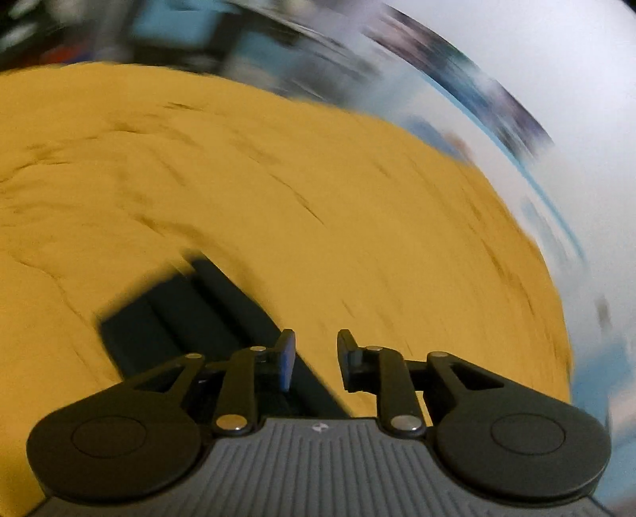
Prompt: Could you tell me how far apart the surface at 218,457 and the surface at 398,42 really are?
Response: 215.1 cm

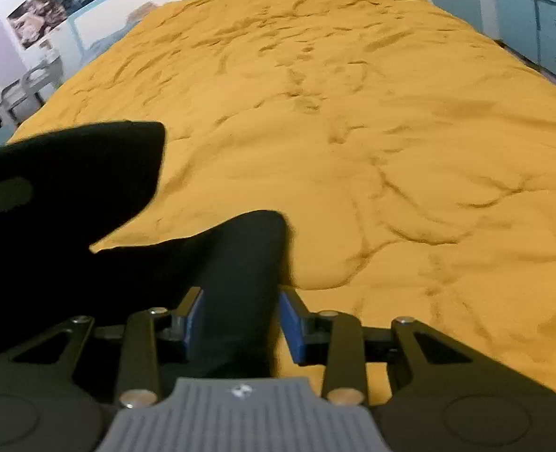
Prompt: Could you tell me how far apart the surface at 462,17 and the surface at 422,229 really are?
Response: 145.5 cm

